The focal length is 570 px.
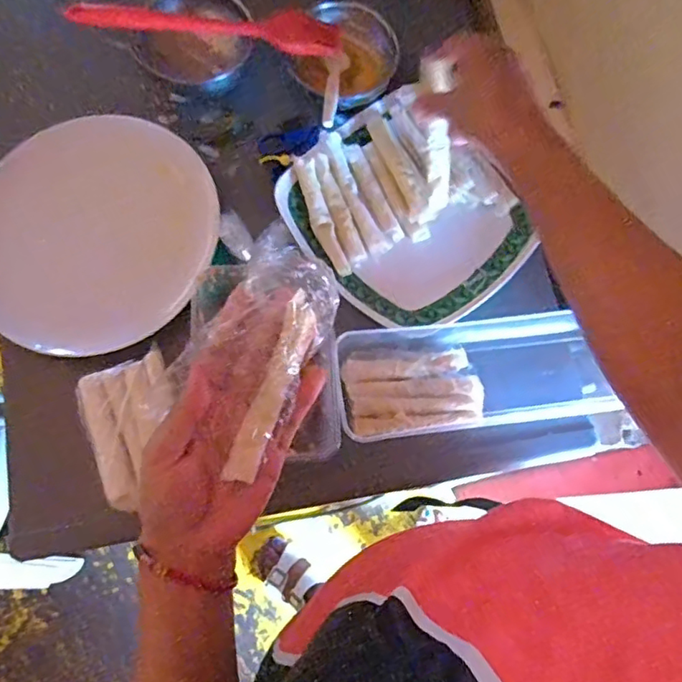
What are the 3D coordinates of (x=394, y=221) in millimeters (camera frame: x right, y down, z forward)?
(52, -116, 564)

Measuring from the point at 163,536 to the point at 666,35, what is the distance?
1.909 ft

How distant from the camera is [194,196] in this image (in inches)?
21.53

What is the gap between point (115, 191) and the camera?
0.55 metres

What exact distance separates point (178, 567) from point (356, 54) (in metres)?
0.51

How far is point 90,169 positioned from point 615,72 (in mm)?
529

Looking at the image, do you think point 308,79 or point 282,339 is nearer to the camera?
point 282,339

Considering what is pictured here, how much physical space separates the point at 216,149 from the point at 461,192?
0.25 metres

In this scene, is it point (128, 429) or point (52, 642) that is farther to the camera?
point (52, 642)

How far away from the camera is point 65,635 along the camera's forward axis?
46.25 inches

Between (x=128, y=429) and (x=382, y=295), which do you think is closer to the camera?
(x=128, y=429)

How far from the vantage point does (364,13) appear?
0.58 metres

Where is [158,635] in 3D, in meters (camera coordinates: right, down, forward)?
(-0.106, 0.171, 0.320)

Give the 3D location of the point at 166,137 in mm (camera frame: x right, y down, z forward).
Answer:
(-171, -198, 559)

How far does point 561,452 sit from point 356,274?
26.3cm

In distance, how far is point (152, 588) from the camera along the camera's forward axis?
1.067 ft

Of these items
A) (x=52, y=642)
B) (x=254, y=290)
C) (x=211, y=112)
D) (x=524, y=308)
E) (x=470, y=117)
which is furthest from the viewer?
(x=52, y=642)

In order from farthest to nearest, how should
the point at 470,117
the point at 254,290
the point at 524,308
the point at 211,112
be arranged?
the point at 211,112 > the point at 524,308 > the point at 470,117 > the point at 254,290

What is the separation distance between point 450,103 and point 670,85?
21.4cm

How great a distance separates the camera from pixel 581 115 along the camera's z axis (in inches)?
25.30

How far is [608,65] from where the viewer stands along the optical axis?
1.953 ft

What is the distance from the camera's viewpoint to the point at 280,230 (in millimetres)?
537

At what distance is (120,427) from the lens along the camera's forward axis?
1.545 ft
